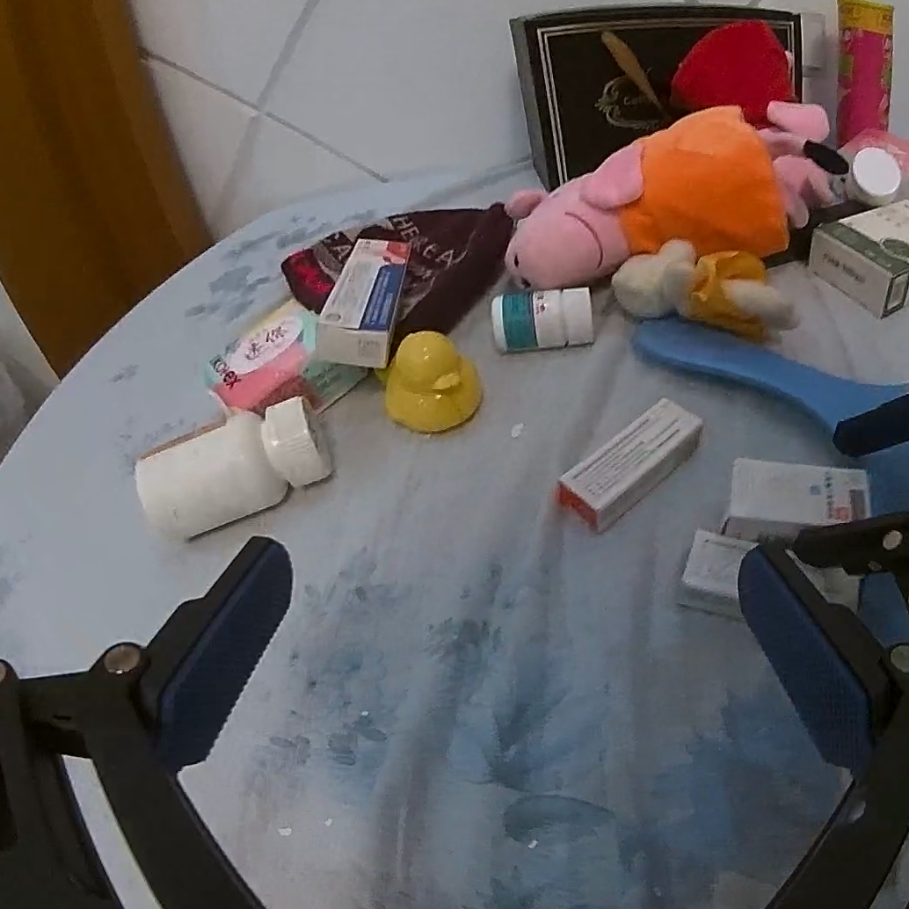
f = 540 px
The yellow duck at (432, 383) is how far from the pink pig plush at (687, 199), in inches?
7

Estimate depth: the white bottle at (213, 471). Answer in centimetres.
23

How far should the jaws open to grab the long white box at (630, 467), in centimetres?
3

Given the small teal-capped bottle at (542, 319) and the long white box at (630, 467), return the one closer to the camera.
long white box

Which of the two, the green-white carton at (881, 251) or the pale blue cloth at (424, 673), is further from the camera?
green-white carton

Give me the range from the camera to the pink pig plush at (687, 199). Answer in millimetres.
286

